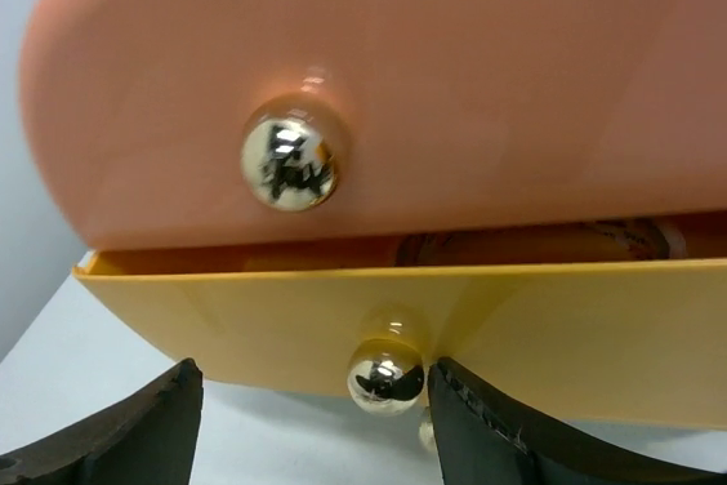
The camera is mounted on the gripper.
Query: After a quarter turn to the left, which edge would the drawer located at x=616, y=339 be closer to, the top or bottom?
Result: top
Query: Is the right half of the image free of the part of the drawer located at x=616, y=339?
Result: no
